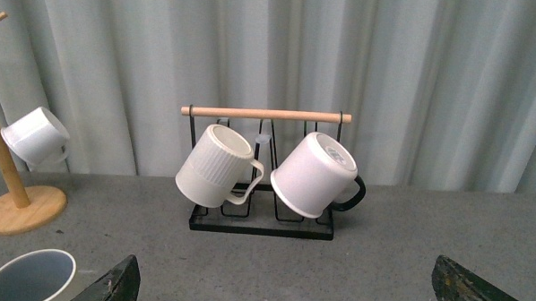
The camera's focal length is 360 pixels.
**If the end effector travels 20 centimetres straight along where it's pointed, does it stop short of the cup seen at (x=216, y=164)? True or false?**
True.

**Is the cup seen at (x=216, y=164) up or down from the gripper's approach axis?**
Down.

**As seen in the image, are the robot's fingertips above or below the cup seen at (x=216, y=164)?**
Below.

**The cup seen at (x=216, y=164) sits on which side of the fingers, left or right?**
Left.

